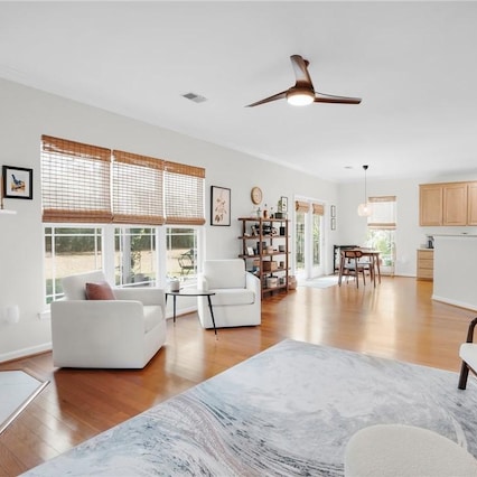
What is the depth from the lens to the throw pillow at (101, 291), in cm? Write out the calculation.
Opposite edges: (85, 291), (112, 291)
True span parallel to the image plane ≈ 26.8 cm
Span in pixels = 112 − 85 = 27 px
Focal length ≈ 340 px
Depth = focal length × true span ÷ span in pixels = 340 × 26.8 ÷ 27 = 337.5 cm
